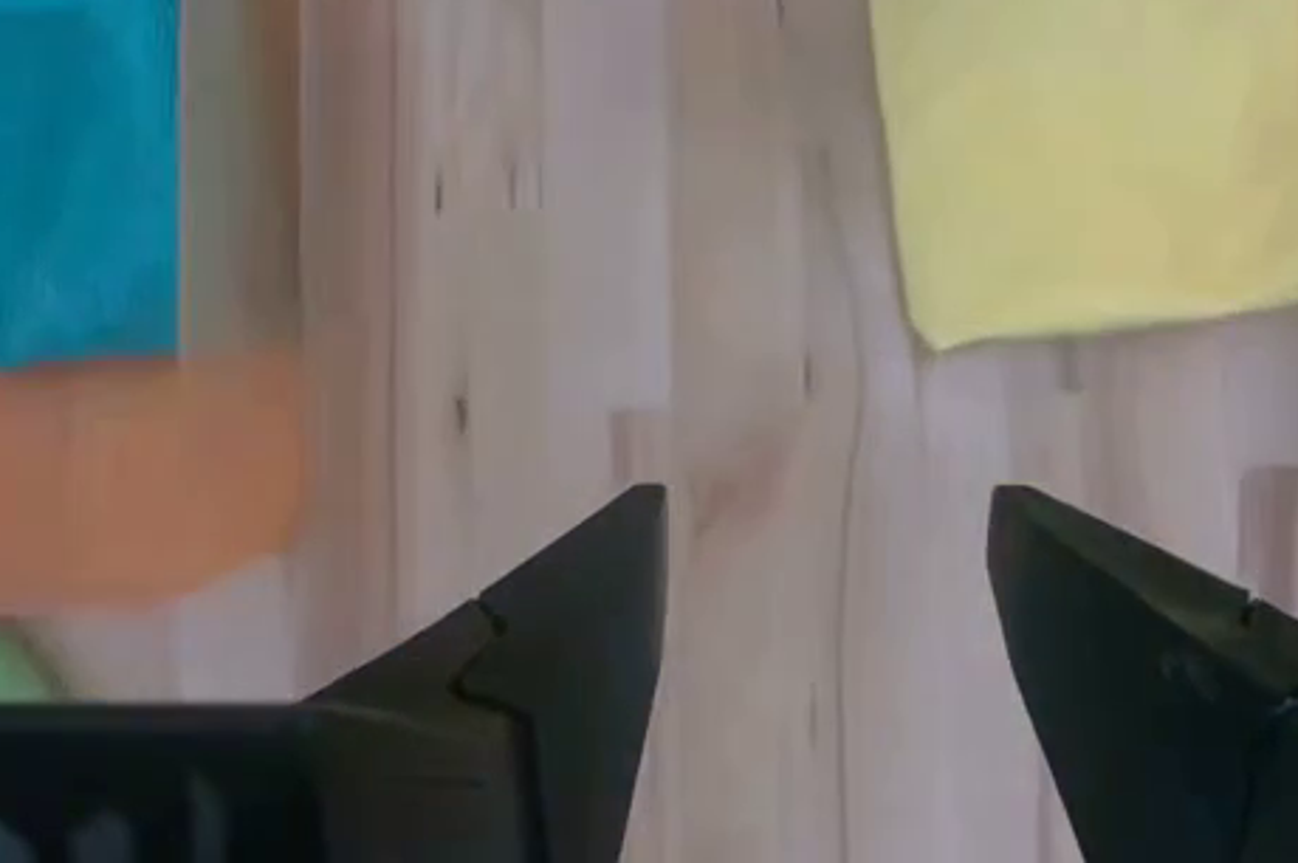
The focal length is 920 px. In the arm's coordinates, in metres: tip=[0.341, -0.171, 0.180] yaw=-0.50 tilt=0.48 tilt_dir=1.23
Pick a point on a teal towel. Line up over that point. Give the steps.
Teal towel: at (21, 173)
Going straight down, the gripper lands at: (825, 483)
Offset right in the image ≈ -0.274 m
Offset up in the image ≈ 0.105 m
Image right, in the arm's axes = (cos(yaw), sin(yaw)) = (cos(-0.50), sin(-0.50)) = (0.878, -0.479)
Image up, in the arm's axes = (-sin(yaw), cos(yaw)) = (0.479, 0.878)
Move = offset right * image right + offset up * image up = -0.274 * (0.878, -0.479) + 0.105 * (0.479, 0.878) = (-0.190, 0.223) m
New position = tip + move = (0.341, -0.171) + (-0.190, 0.223) = (0.151, 0.052) m
Length of the move = sqrt((-0.190)^2 + 0.223^2) = 0.293 m
Lined up already (within 0.02 m)? 0.293 >= 0.02, so no
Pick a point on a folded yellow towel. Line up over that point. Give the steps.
Folded yellow towel: at (1121, 86)
Going straight down, the gripper lands at: (825, 483)
Offset right in the image ≈ 0.093 m
Offset up in the image ≈ 0.122 m
Image right, in the arm's axes = (cos(yaw), sin(yaw)) = (cos(-0.50), sin(-0.50)) = (0.878, -0.479)
Image up, in the arm's axes = (-sin(yaw), cos(yaw)) = (0.479, 0.878)
Move = offset right * image right + offset up * image up = 0.093 * (0.878, -0.479) + 0.122 * (0.479, 0.878) = (0.140, 0.063) m
New position = tip + move = (0.341, -0.171) + (0.140, 0.063) = (0.481, -0.108) m
Length of the move = sqrt(0.140^2 + 0.063^2) = 0.154 m
Lined up already (within 0.02 m)? 0.154 >= 0.02, so no
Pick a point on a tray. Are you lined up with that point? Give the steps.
Tray: at (66, 483)
Going straight down, the gripper lands at: (825, 483)
Offset right in the image ≈ -0.268 m
Offset up in the image ≈ -0.002 m
Image right, in the arm's axes = (cos(yaw), sin(yaw)) = (cos(-0.50), sin(-0.50)) = (0.878, -0.479)
Image up, in the arm's axes = (-sin(yaw), cos(yaw)) = (0.479, 0.878)
Move = offset right * image right + offset up * image up = -0.268 * (0.878, -0.479) + (-0.002) * (0.479, 0.878) = (-0.236, 0.127) m
New position = tip + move = (0.341, -0.171) + (-0.236, 0.127) = (0.105, -0.044) m
Length of the move = sqrt((-0.236)^2 + 0.127^2) = 0.268 m
Lined up (within 0.02 m)? 0.268 >= 0.02, so no
